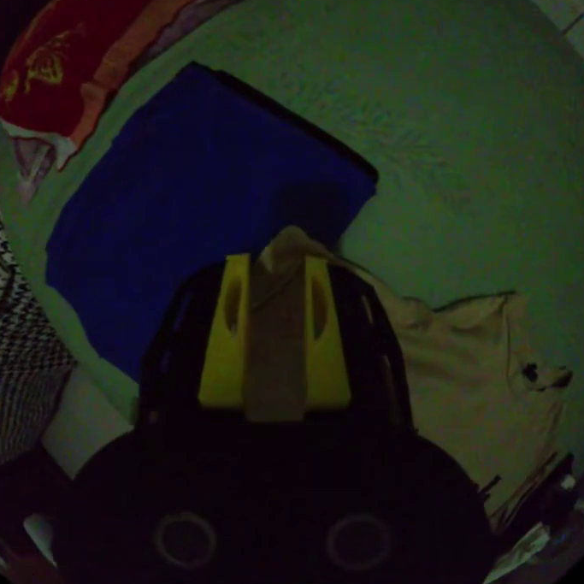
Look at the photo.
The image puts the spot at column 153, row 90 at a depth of 23 centimeters.
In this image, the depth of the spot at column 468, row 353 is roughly 23 centimeters.
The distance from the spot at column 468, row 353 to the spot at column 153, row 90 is 54 centimeters.
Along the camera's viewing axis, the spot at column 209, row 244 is 22 centimeters out.
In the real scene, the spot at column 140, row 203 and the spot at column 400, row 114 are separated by 33 centimeters, point to point.
